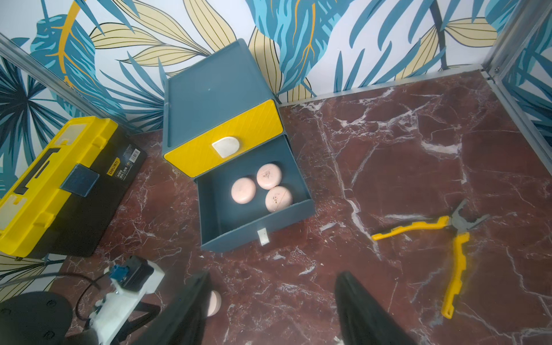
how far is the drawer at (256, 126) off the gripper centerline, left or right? Looks like 2.6 cm left.
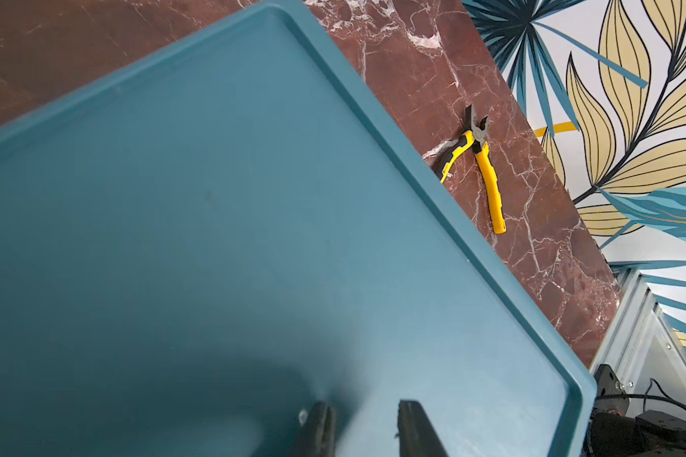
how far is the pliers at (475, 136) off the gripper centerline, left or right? Looks like 15.6 cm right.
